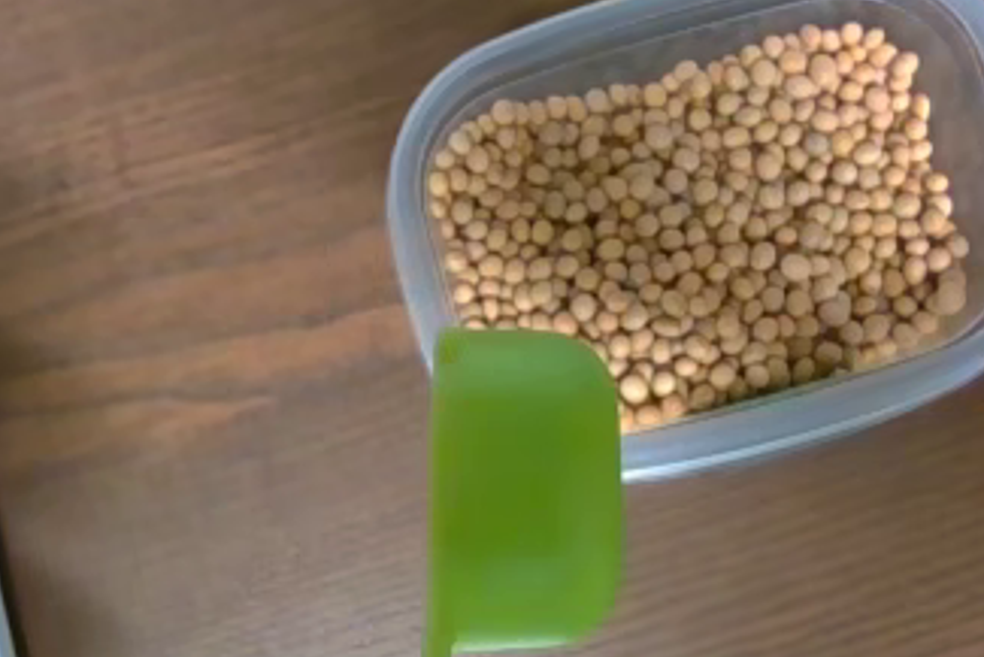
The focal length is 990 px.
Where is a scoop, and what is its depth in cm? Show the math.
Location: (525, 513)
Edges: (430, 568), (618, 577)
Size in the image = √((618 − 430)² + (577 − 568)²) = 188 px
Actual size ≈ 2.0 cm
Depth = focal length × actual size / size in the image = 990 × 2.0 / 188 = 10.5 cm
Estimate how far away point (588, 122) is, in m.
0.269
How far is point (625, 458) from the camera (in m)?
0.242
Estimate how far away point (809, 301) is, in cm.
25.9
